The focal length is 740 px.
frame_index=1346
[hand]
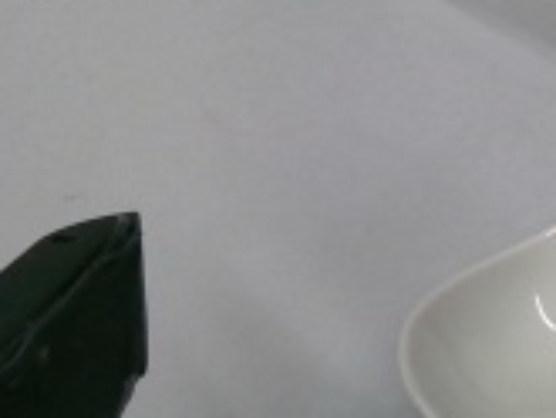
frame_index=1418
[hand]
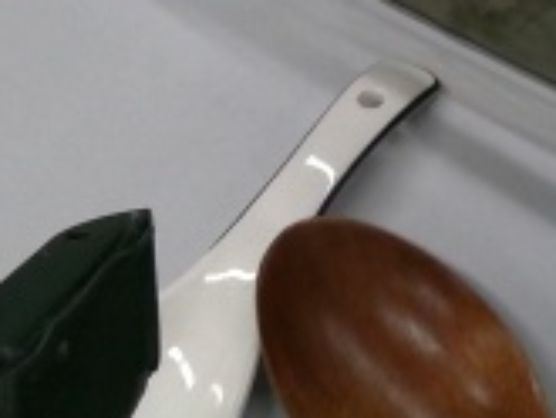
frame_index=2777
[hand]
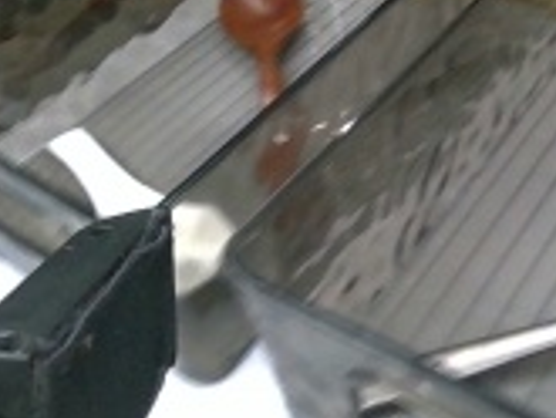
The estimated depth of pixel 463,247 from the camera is 25.1 cm.
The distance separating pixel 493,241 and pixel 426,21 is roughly 8.1 cm.
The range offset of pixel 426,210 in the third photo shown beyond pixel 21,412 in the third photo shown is 18.6 cm.
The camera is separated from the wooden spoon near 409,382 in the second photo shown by 12.8 cm.
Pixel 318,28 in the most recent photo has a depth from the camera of 36.3 cm.
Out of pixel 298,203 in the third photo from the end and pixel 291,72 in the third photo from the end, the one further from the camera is pixel 291,72 in the third photo from the end.
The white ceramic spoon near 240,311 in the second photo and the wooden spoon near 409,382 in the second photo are 3.6 cm apart.
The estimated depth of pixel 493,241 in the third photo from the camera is 25.0 cm.
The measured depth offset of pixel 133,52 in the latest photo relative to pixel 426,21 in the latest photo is 10.3 cm.
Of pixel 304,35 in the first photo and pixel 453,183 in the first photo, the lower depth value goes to pixel 453,183 in the first photo.
